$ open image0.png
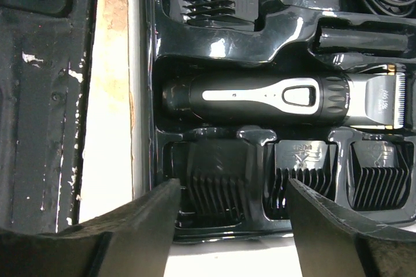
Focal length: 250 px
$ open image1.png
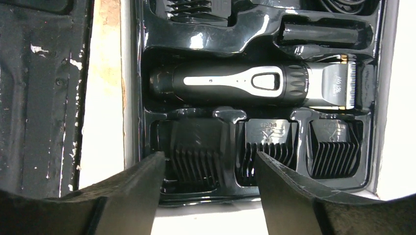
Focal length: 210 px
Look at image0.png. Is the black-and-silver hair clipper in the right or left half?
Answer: right
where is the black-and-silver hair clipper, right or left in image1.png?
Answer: right
